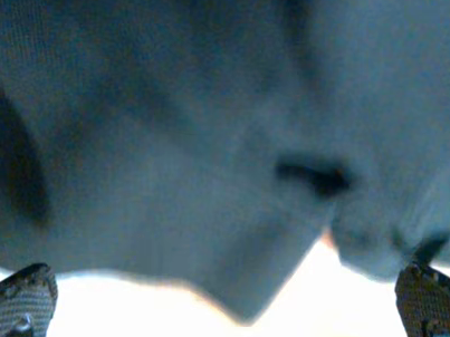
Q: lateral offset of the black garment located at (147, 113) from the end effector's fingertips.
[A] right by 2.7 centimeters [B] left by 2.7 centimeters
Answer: [B] left by 2.7 centimeters
